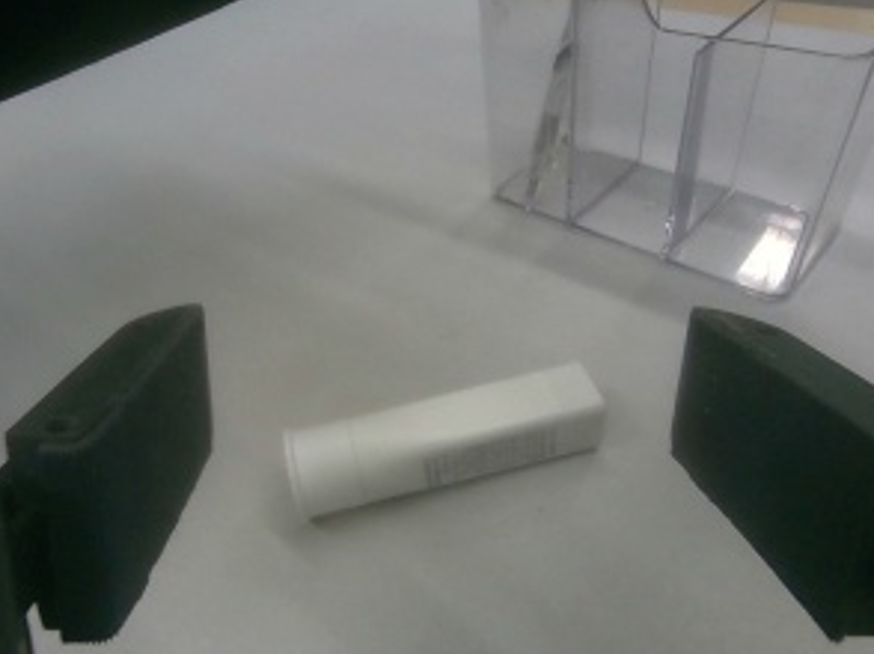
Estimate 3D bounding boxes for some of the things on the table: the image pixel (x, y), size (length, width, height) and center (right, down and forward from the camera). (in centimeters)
- white tube: [557, 411], [8.6, 1.9, 2.5], [0.3, 3.4, 18.6] cm

